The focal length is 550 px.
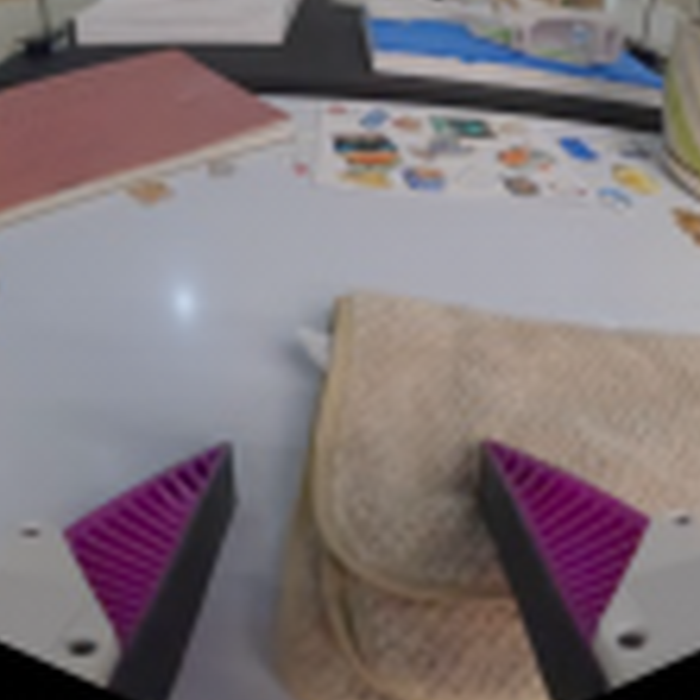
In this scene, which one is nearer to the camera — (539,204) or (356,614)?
(356,614)

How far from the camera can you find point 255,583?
18.6 centimetres

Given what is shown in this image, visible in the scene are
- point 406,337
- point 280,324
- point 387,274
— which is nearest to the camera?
point 406,337

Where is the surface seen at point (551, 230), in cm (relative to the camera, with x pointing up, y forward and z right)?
(8.0, 36.2, 14.2)

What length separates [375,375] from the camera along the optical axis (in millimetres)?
227

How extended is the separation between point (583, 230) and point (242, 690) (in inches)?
13.91

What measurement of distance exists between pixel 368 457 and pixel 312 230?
18.2 centimetres

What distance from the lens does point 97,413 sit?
227mm

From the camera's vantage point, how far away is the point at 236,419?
0.236 m

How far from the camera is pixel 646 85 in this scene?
0.647 m

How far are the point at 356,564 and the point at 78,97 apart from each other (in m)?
0.491

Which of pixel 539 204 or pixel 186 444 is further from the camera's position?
pixel 539 204

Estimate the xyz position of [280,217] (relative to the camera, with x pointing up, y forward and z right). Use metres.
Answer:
(0.084, 0.345, -0.045)

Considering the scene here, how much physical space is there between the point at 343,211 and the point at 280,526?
221 millimetres

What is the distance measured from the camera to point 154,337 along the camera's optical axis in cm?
26.3

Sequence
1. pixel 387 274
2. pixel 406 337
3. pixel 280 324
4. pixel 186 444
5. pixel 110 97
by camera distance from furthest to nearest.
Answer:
pixel 110 97 > pixel 387 274 > pixel 280 324 > pixel 406 337 > pixel 186 444

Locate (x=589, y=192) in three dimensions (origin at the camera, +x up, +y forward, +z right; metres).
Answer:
(0.122, 0.406, 0.196)

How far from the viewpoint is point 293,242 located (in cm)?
32.7

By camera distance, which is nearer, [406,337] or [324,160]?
[406,337]

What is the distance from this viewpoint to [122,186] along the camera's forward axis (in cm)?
35.5

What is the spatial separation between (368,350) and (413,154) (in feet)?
0.809

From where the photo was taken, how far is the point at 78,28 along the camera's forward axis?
0.670 meters

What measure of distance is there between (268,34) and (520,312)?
631 mm
